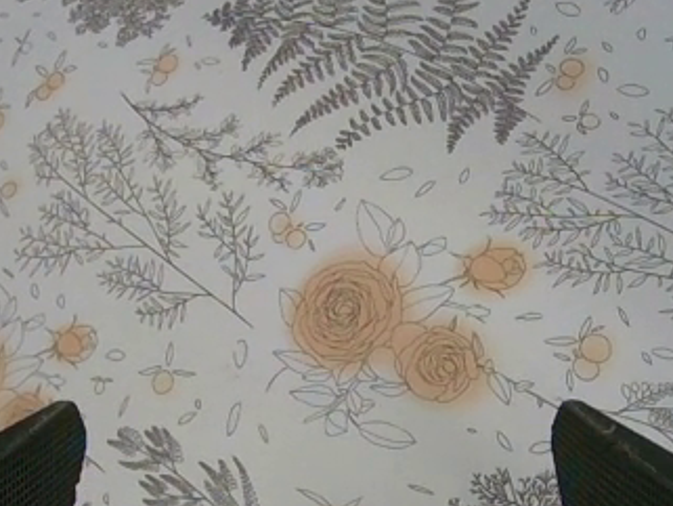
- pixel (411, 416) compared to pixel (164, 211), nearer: Pixel (411, 416).
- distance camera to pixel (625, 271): 0.278 m.
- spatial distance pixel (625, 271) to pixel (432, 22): 0.132 m.
